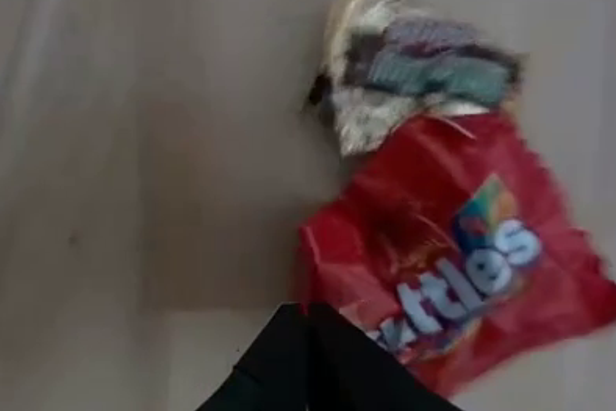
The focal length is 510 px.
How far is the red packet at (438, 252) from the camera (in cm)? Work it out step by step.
Actual size ≈ 5.6 cm
Edges: (373, 156), (509, 357)
Size in pixels = sqrt((509 - 373)^2 + (357 - 156)^2) = 243 px
Distance = focal length * actual size / size in pixels = 510 * 5.6 / 243 = 11.8 cm
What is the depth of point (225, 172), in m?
0.119
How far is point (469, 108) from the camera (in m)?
0.114
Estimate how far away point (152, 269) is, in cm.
12.0
